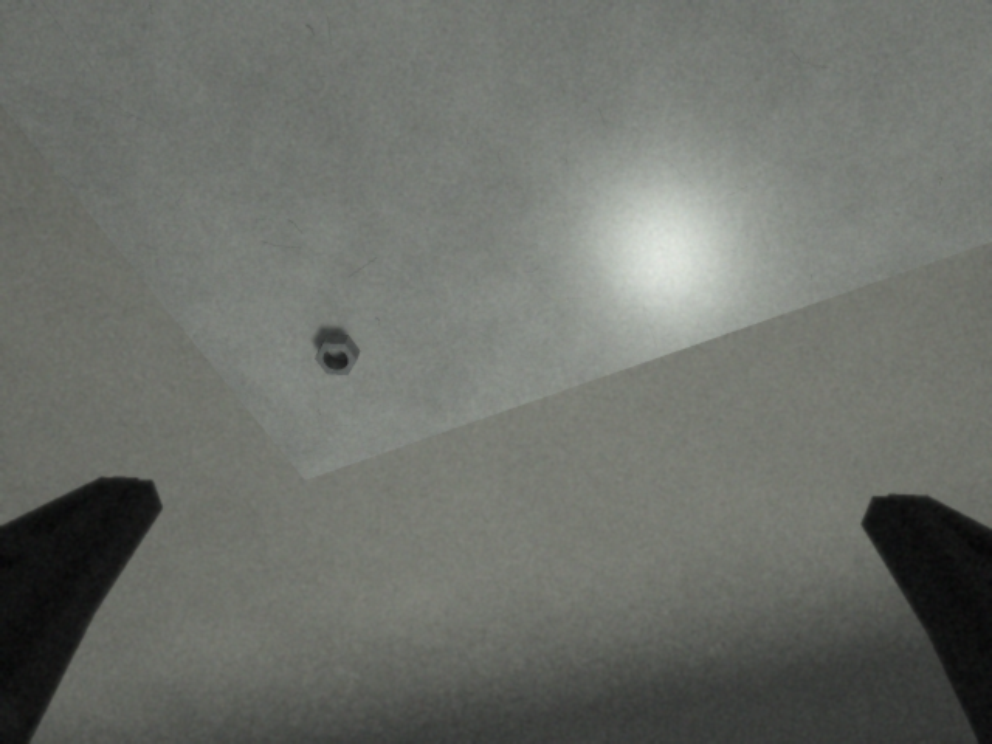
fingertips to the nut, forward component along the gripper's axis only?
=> Approx. 13.5 cm
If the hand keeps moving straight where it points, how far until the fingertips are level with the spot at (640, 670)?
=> Approx. 14.5 cm
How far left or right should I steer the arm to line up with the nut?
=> 6.3 cm left
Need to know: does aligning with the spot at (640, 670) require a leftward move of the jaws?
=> No
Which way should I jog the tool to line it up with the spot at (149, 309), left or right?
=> Left
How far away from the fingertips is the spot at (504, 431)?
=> Approx. 17.1 cm
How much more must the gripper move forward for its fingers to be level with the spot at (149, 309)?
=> Approx. 13.8 cm
